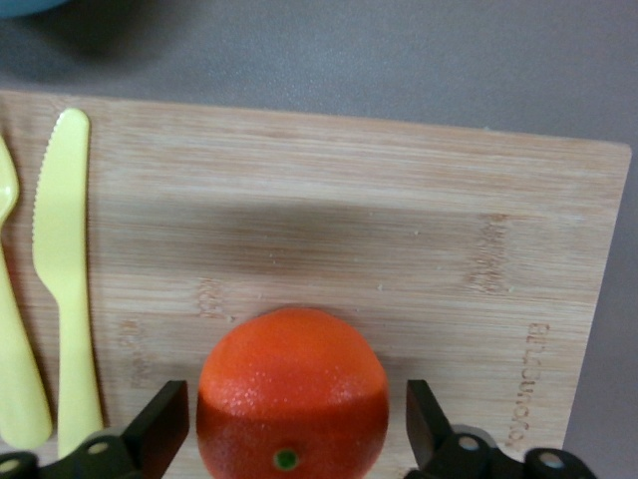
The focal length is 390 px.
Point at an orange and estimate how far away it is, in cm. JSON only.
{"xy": [292, 399], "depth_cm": 12.5}
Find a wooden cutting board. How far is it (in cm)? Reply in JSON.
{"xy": [400, 231], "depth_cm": 16.8}
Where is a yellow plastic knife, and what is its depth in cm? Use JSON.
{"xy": [63, 249], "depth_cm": 16.1}
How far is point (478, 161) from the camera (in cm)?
16.3
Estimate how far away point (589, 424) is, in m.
0.206
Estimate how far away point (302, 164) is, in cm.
16.1
